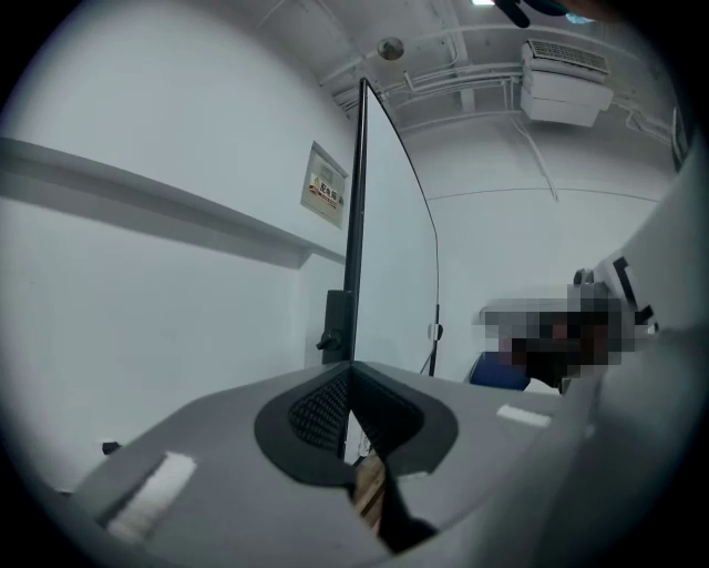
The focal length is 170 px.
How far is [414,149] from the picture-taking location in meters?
1.52

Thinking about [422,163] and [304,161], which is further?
[422,163]

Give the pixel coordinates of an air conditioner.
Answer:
[564, 92]

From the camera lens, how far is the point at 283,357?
36.09 inches

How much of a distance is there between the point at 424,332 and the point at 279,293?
80.3 cm

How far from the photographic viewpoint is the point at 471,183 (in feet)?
3.97

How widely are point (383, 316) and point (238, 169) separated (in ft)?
2.67

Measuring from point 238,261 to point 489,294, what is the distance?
1.66 m

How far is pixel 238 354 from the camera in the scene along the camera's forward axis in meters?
0.69

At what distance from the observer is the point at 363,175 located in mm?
228

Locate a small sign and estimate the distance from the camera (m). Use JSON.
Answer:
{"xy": [325, 190], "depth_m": 1.105}

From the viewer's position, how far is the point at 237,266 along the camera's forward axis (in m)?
0.71

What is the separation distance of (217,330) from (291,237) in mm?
603

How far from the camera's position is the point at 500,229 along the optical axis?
1070 mm

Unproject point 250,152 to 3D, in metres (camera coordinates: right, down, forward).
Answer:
(-0.468, -0.602, 0.588)

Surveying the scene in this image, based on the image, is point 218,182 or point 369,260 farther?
point 218,182

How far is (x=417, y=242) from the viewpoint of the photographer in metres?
0.56

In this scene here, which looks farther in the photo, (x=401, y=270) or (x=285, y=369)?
(x=285, y=369)

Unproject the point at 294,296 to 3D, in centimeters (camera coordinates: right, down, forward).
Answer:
(-36.5, 9.1, 102.0)

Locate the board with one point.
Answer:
[388, 243]
